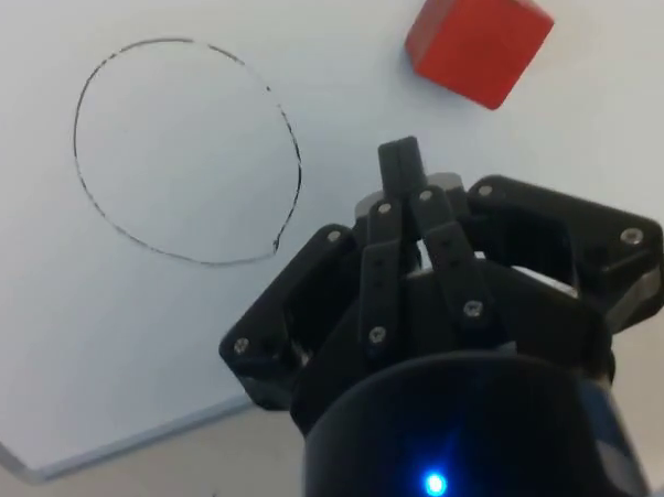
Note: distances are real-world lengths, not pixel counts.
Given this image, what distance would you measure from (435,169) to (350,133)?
2.27 inches

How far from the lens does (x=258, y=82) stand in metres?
0.382

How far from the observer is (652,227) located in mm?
153

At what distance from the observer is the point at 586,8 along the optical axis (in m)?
0.362

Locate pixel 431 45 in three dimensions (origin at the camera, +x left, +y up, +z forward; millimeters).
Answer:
(-47, 95, 320)

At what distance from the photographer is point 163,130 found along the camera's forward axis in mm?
397

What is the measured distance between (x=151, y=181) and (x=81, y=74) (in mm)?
73

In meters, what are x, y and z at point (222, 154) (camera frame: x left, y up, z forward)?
(0.066, 0.057, 0.406)

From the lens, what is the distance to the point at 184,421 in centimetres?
54.2

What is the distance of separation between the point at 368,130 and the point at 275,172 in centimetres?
6.3

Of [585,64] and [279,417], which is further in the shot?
[279,417]

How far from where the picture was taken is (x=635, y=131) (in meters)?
0.401

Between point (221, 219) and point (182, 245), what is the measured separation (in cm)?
3.3

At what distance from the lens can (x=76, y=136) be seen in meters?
0.399

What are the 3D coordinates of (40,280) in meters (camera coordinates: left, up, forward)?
(0.199, -0.022, 0.459)

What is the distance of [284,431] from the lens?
0.552 m

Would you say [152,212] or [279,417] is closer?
[152,212]

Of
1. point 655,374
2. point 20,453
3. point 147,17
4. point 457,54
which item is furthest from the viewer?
point 20,453

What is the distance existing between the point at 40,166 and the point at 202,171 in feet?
0.320

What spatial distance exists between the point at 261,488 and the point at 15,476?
21.3 centimetres

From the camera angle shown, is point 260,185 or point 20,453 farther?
point 20,453

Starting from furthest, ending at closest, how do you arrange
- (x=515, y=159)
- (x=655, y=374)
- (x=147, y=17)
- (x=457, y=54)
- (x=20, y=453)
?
(x=20, y=453) > (x=655, y=374) > (x=515, y=159) > (x=147, y=17) > (x=457, y=54)

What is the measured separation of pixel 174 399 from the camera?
52.6 cm
